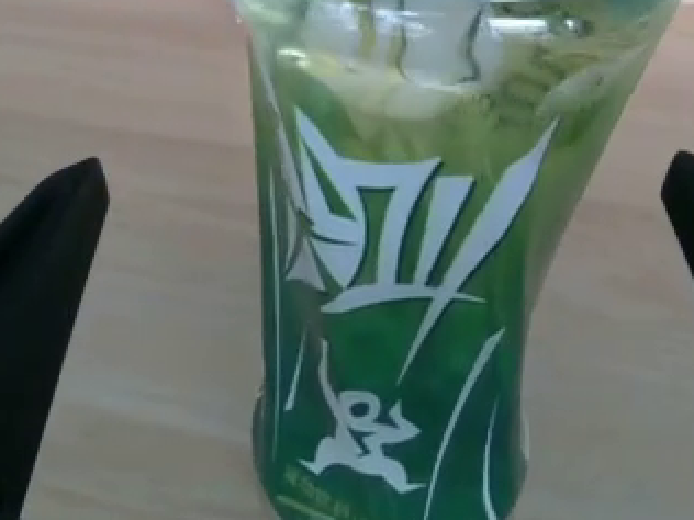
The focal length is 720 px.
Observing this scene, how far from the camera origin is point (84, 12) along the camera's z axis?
42.0 cm

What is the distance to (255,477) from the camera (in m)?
0.20

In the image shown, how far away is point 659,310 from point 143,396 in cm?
17.2

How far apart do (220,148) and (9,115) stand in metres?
0.11

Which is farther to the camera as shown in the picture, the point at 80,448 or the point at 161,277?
the point at 161,277

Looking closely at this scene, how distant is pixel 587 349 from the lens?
0.24 metres

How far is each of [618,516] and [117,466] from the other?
0.14m

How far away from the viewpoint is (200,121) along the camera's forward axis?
33.3cm

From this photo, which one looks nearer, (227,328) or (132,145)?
(227,328)

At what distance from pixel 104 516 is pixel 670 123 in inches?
11.23

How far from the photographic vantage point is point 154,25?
1.336 ft

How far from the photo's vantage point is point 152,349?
234mm

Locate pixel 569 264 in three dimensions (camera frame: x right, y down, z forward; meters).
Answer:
(0.081, 0.001, 0.265)

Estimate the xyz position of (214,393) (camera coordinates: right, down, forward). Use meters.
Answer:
(-0.040, 0.040, 0.222)

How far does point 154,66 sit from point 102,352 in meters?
0.19

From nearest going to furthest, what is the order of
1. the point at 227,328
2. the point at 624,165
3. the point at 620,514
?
1. the point at 620,514
2. the point at 227,328
3. the point at 624,165

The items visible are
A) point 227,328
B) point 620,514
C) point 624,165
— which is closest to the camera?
point 620,514

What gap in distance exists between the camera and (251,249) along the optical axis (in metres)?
0.27

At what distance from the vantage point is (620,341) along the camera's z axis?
240 millimetres

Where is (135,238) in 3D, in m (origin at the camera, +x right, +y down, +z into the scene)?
(-0.080, -0.008, 0.273)

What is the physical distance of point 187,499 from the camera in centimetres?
19.8

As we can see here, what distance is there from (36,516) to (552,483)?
0.14 metres
